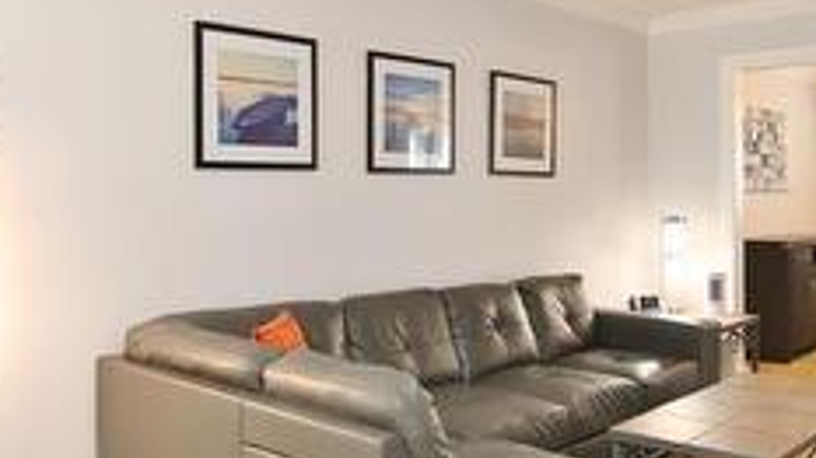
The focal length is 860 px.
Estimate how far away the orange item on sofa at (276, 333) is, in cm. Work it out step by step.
Endpoints: (252, 333), (306, 334)
Real span: about 18.9 cm
Span in pixels = sqrt((306 - 252)^2 + (334 - 333)^2) = 54 px
Depth = focal length * real span / span in pixels = 860 * 18.9 / 54 = 301.0 cm
